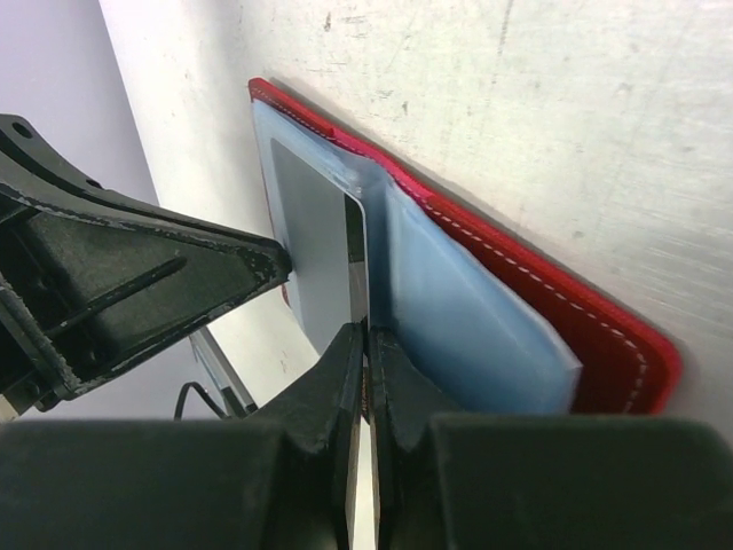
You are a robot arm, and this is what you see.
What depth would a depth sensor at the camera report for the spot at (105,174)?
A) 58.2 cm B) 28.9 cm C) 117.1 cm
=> A
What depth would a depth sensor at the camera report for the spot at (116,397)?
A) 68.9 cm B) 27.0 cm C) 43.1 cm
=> A
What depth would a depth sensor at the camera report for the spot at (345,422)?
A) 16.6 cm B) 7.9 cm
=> B
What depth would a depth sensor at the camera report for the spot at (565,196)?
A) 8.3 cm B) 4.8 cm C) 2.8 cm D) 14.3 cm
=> A
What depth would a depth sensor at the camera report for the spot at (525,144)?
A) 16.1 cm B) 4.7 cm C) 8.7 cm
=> C
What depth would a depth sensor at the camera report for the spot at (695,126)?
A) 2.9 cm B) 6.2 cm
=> B
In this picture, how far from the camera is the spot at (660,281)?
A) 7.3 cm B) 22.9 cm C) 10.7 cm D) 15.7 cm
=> A
